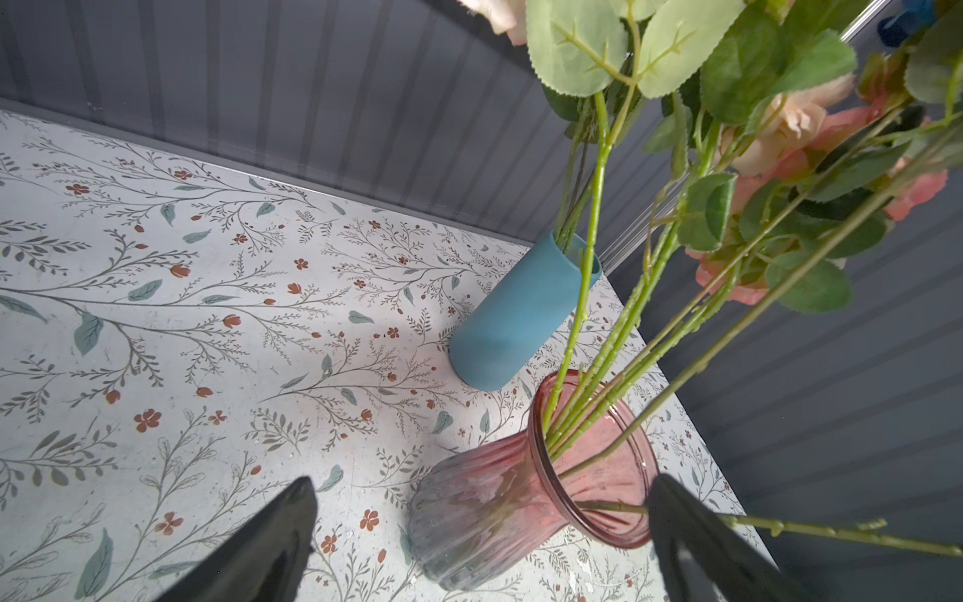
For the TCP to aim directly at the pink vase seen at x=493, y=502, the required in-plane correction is 0.9cm right and 14.4cm down.
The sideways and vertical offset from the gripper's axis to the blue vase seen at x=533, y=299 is 5.6cm right and 7.3cm down.
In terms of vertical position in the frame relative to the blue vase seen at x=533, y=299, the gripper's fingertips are further down.
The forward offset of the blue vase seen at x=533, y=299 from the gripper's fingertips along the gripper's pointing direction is 25.8cm.
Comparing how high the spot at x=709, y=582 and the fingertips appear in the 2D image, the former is lower.
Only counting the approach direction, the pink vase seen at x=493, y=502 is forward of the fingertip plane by 9.4cm.
